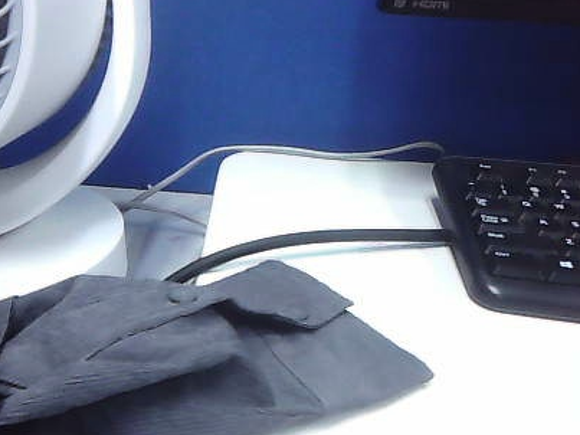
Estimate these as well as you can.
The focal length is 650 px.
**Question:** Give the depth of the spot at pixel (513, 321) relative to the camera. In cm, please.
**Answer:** 33.3cm

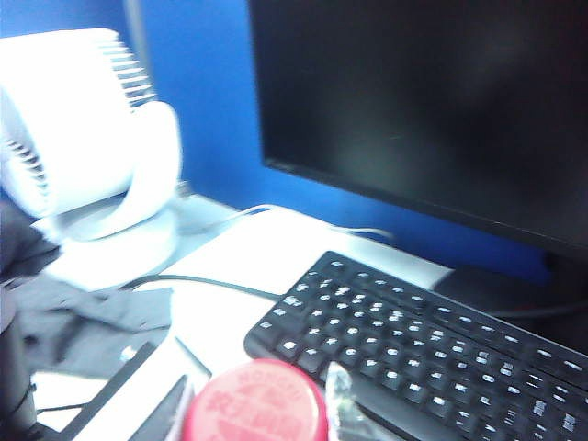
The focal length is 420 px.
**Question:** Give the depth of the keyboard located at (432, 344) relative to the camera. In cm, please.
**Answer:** 35.7cm

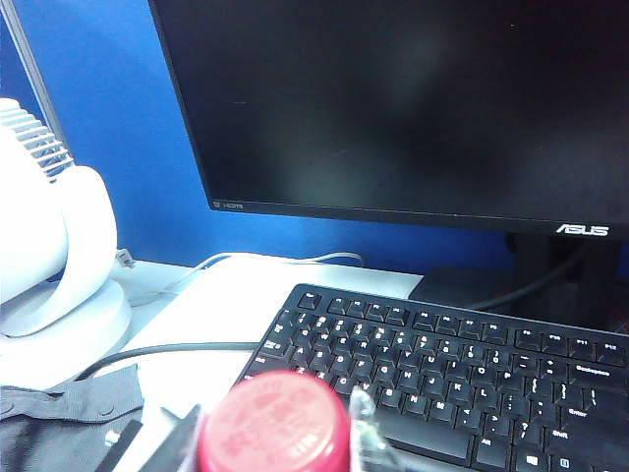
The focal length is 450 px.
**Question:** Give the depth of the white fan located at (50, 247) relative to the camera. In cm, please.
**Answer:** 45.5cm

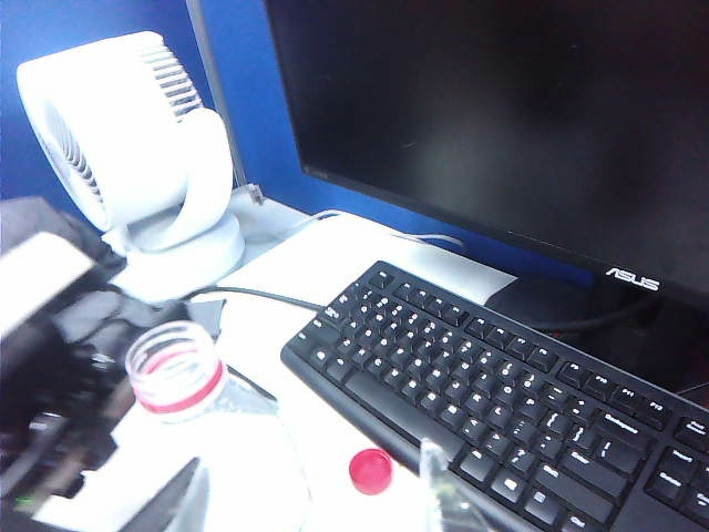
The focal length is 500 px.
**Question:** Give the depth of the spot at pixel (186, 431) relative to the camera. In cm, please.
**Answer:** 18.4cm

